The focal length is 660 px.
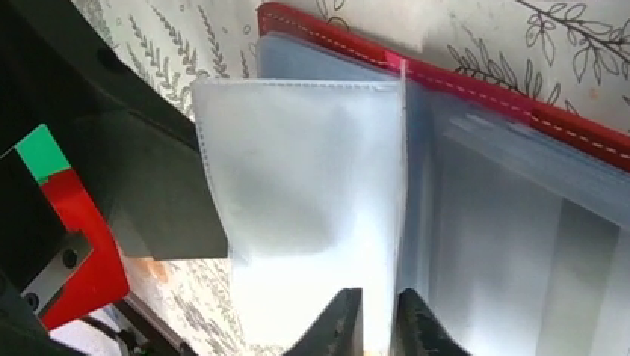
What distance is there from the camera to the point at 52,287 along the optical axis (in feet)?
0.678

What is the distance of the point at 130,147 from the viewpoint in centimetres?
19.0

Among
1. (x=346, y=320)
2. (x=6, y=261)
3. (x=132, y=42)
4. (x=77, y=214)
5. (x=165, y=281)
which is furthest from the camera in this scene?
(x=77, y=214)

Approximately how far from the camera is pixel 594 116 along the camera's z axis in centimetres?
12.4

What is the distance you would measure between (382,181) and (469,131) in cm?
2.3

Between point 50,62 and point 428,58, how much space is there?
0.332 feet

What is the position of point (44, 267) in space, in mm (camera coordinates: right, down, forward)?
(-81, 28, 205)

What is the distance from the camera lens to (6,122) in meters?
0.191

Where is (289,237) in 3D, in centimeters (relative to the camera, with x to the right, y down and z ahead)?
(-0.6, 1.5, 16.7)

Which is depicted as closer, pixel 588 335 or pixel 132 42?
pixel 588 335

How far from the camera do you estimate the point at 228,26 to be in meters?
0.232

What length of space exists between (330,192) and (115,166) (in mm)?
72

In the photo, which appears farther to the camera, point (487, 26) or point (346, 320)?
point (487, 26)

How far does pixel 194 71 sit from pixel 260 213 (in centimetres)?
12.1

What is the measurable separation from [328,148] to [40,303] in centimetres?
10.8

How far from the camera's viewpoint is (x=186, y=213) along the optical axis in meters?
0.198

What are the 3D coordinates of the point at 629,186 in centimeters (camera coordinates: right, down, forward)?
(6.0, 0.2, 11.9)

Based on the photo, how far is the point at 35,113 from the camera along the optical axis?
19.7 centimetres

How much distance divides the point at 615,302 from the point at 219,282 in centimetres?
24.2

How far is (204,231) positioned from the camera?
0.653 ft

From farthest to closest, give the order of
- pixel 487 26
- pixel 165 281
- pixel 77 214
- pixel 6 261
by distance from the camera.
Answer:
pixel 77 214
pixel 165 281
pixel 6 261
pixel 487 26

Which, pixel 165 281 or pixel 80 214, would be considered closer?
pixel 165 281

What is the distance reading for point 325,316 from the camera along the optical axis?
4.72 inches
